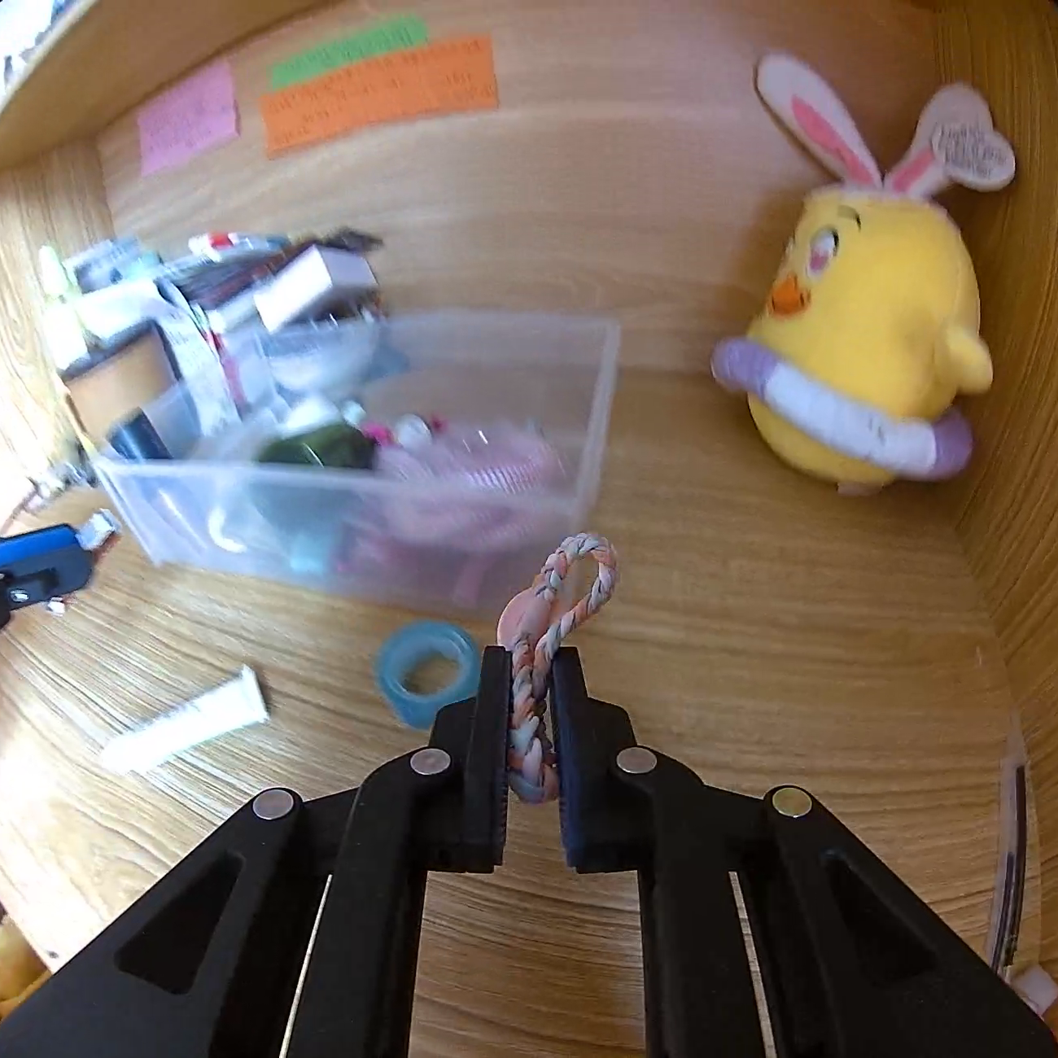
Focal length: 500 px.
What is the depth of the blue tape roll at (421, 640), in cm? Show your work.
Real span ≈ 3.9 cm
Edge pixels: (385, 699), (470, 638)
Span in the image = √((470 − 385)² + (699 − 638)²) = 105 px
Distance from the camera = focal length × real span / span in the image = 500 × 3.9 / 105 = 18.6 cm
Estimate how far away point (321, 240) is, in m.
0.317
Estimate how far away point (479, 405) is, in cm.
31.2
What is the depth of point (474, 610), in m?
0.208
